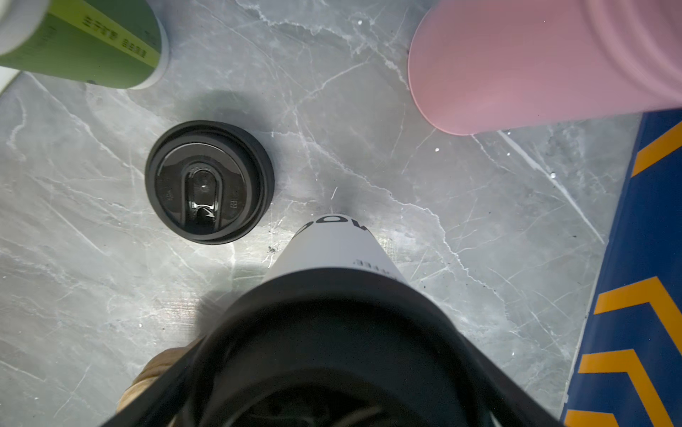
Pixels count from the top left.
Input: camera to the black lid at pixel <209, 174> distance pls
1. 7 inches
2. 10 inches
3. 15 inches
4. 5 inches
Output: 1. 7 inches
Input: The black lid at pixel <209, 174>: left or right of the hand?
1. right
2. left
Output: 2. left
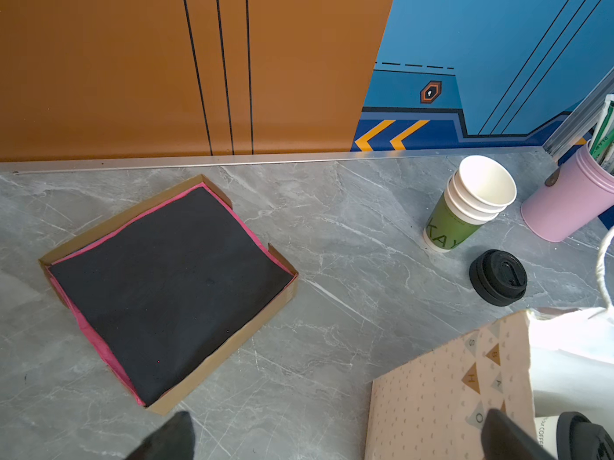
Input: camera to the cardboard box at pixel <161, 407> distance pls
1. 4 inches
2. 3 inches
3. 7 inches
4. 12 inches
Output: 4. 12 inches
Input: The cardboard box at pixel <161, 407>: left or right of the hand?
1. left
2. right
Output: 1. left
